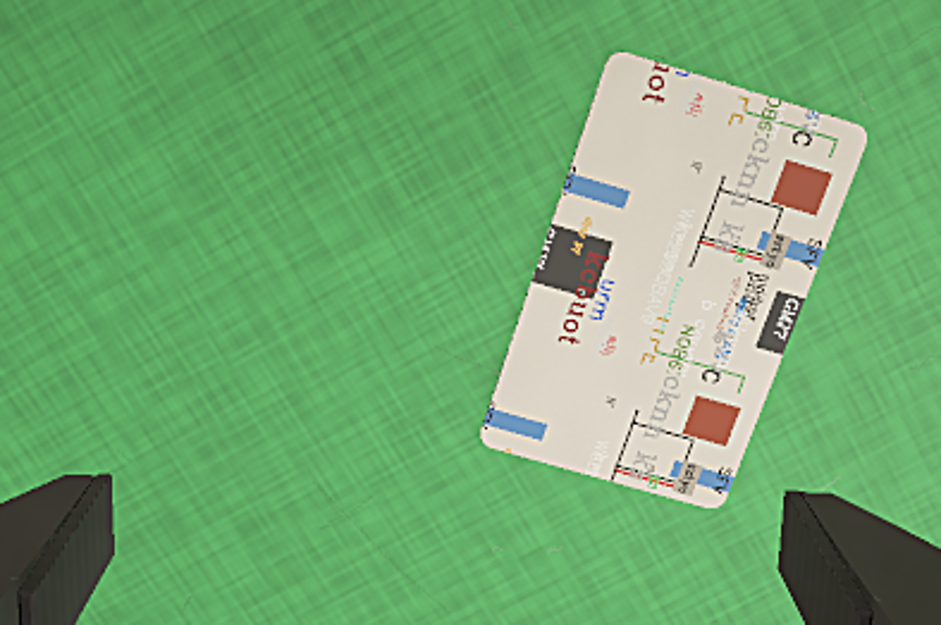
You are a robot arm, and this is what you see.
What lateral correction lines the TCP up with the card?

Right by 0.044 meters

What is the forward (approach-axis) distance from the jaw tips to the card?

About 0.090 meters

